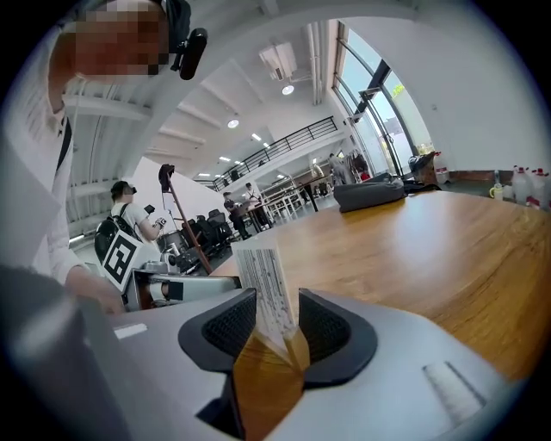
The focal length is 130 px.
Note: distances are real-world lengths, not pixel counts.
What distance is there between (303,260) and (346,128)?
6314mm

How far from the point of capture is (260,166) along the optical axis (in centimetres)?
565.8

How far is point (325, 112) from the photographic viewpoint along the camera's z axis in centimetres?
482.6

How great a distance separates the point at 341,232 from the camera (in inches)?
15.73

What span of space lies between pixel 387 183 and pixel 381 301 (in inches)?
19.48

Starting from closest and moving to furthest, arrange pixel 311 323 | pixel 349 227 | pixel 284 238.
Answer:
pixel 311 323, pixel 349 227, pixel 284 238

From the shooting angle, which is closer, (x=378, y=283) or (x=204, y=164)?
(x=378, y=283)

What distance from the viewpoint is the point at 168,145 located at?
405.4 centimetres

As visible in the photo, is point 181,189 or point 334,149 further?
point 334,149

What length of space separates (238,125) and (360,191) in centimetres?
654.4

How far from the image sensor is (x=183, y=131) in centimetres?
404.4

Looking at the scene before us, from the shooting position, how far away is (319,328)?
0.222 feet

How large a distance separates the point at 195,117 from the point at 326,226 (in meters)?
6.32

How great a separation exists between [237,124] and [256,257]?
22.090ft

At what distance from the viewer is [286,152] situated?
214.25 inches

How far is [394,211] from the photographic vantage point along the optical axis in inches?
13.33

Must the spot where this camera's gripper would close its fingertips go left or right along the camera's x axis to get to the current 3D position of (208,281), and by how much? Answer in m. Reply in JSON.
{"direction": "left", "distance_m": 0.068}

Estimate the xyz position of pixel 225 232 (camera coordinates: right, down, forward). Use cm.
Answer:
(-135.6, 23.1, 331.3)

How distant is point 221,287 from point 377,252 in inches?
10.93

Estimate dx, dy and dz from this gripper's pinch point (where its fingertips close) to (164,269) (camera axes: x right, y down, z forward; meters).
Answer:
(-0.150, 0.011, 0.037)

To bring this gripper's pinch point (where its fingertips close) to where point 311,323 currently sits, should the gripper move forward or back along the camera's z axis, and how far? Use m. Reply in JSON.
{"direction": "back", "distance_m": 0.030}

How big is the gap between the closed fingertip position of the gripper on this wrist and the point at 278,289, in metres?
0.01

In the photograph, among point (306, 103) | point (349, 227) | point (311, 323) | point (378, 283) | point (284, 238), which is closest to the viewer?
point (311, 323)

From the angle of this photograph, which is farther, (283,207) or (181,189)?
(283,207)

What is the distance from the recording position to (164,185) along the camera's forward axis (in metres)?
0.94

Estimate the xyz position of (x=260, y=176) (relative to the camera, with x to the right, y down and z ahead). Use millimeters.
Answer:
(-735, -2194, 5804)

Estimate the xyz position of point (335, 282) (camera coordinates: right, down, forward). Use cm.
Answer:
(10.3, 10.4, 20.5)
